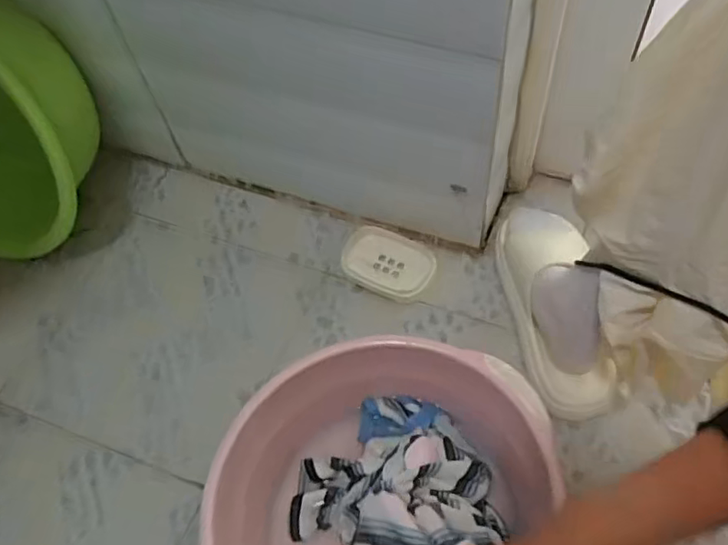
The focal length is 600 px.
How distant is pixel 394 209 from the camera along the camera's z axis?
762mm

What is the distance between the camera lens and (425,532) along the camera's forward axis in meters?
0.437

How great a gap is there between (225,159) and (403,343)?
1.330 feet

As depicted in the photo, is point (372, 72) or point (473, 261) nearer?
point (372, 72)

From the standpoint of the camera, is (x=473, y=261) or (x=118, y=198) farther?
(x=118, y=198)

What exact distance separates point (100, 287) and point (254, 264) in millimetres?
205

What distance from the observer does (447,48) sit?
0.552 metres

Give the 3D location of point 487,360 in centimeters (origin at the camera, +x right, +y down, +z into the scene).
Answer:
(11.8, 8.4, 56.2)

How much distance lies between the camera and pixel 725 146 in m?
0.374

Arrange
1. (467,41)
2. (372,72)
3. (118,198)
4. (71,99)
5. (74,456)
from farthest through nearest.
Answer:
(118,198) → (71,99) → (74,456) → (372,72) → (467,41)

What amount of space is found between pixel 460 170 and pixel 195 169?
41.5 centimetres

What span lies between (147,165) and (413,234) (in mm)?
404

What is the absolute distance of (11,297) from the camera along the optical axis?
2.666ft

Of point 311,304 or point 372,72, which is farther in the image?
point 311,304

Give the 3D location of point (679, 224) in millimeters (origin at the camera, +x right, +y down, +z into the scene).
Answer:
(225, -34, 417)

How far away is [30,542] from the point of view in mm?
643

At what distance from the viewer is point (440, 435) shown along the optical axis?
2.014 ft

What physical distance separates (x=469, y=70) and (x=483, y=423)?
33.9 cm

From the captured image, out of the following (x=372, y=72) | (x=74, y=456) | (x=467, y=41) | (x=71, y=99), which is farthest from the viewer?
(x=71, y=99)

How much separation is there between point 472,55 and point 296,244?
0.355 m

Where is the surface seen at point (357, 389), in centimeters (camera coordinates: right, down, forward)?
(-0.7, 12.5, 63.4)

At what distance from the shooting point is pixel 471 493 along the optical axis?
55.2 centimetres

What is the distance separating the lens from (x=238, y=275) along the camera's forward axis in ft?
2.617
